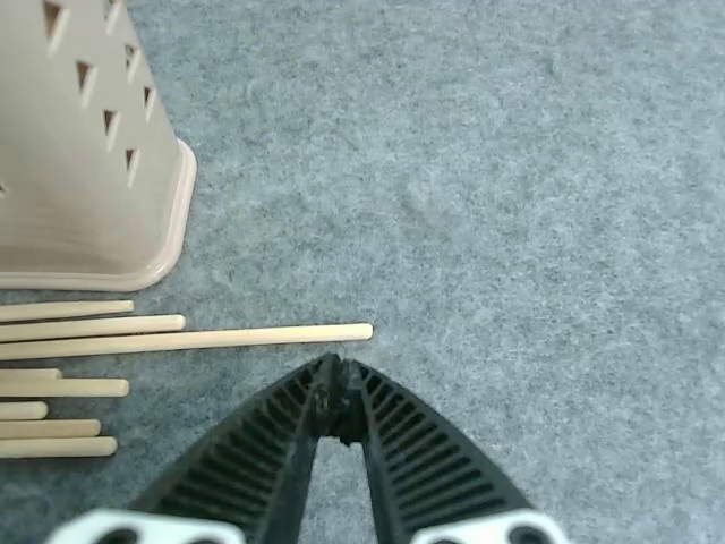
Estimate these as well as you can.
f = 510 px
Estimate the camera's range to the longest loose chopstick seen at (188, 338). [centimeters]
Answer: 17.5
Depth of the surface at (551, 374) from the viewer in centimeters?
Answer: 17.9
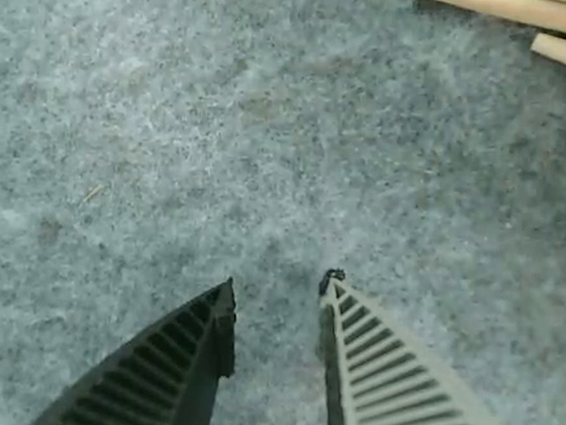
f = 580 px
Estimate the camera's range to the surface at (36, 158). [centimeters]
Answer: 13.5
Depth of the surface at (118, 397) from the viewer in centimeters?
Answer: 9.0
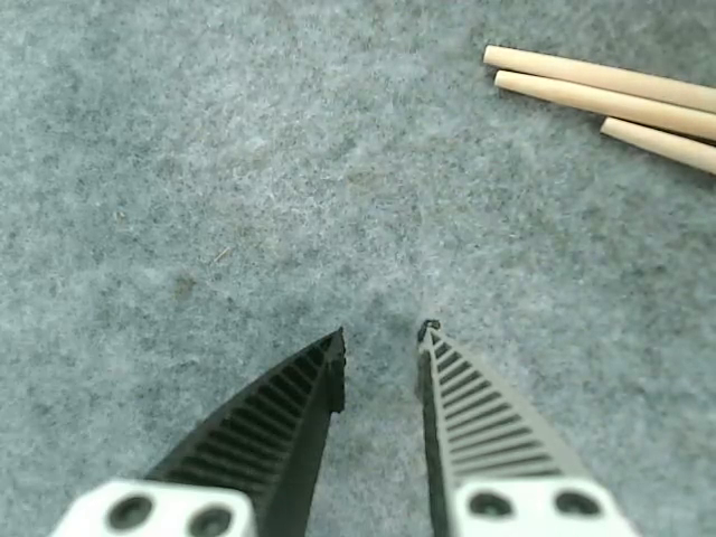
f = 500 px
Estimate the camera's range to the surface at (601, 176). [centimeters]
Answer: 12.6
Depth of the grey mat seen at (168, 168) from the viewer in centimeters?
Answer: 13.9
